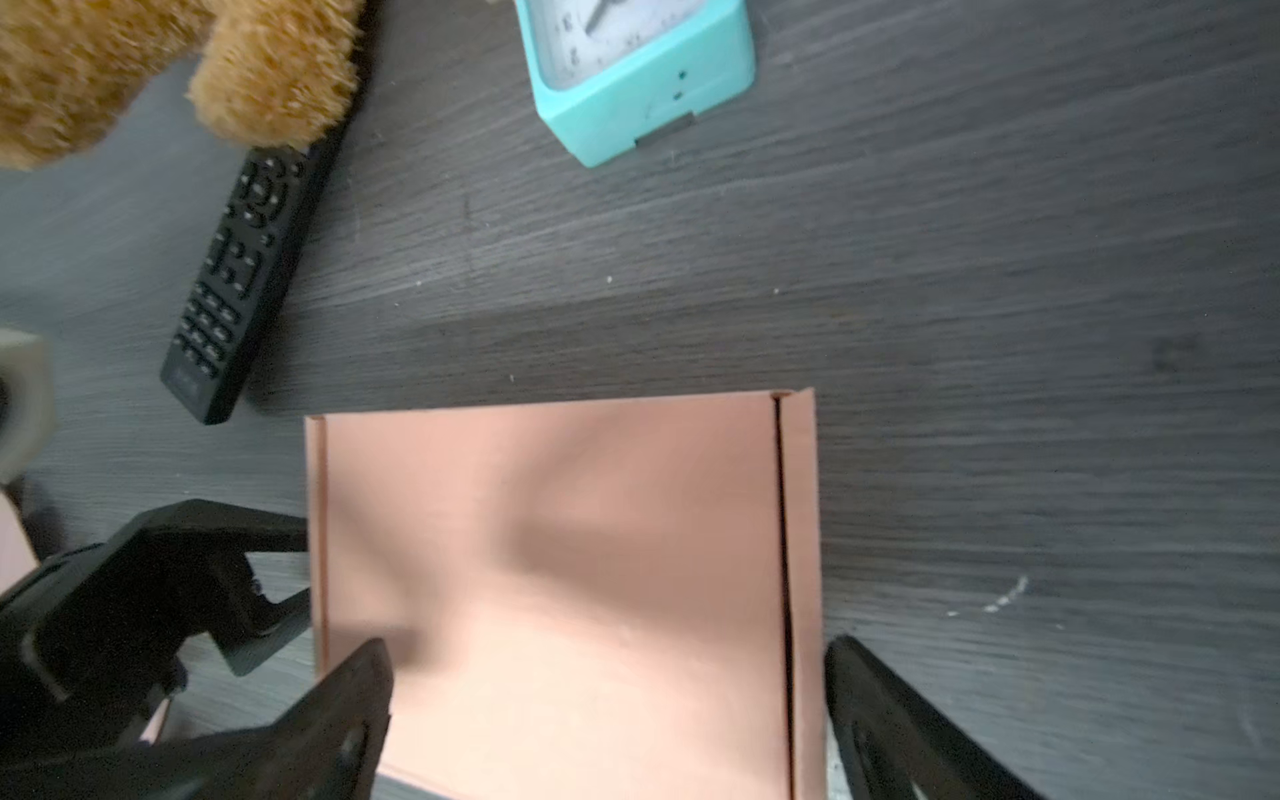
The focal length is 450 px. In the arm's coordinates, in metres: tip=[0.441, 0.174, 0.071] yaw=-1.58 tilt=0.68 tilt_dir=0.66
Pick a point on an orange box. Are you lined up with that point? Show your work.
Orange box: pixel (571, 557)
Going straight down, the gripper lands at: (636, 628)
Offset right in the image ~ -0.017 m
Offset up in the image ~ 0.015 m
Image right, in the arm's axes = (cos(yaw), sin(yaw)) = (cos(-1.58), sin(-1.58)) = (-0.009, -1.000)
Image up, in the arm's axes = (-sin(yaw), cos(yaw)) = (1.000, -0.009)
Move = offset right * image right + offset up * image up = -0.017 * (-0.009, -1.000) + 0.015 * (1.000, -0.009) = (0.015, 0.017) m
Goal = tip + move = (0.441, 0.174) + (0.015, 0.017) = (0.456, 0.191) m
Distance to move = sqrt(0.015**2 + 0.017**2) = 0.023 m
Lined up (within 0.02 m)? 0.023 >= 0.02, so no
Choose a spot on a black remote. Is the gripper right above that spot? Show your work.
Black remote: pixel (247, 271)
Going straight down, the gripper lands at: (636, 628)
Offset right in the image ~ -0.192 m
Offset up in the image ~ 0.112 m
Image right, in the arm's axes = (cos(yaw), sin(yaw)) = (cos(-1.58), sin(-1.58)) = (-0.009, -1.000)
Image up, in the arm's axes = (-sin(yaw), cos(yaw)) = (1.000, -0.009)
Move = offset right * image right + offset up * image up = -0.192 * (-0.009, -1.000) + 0.112 * (1.000, -0.009) = (0.114, 0.191) m
Goal = tip + move = (0.441, 0.174) + (0.114, 0.191) = (0.555, 0.365) m
Distance to move = sqrt(0.114**2 + 0.191**2) = 0.222 m
Lined up (within 0.02 m)? 0.222 >= 0.02, so no
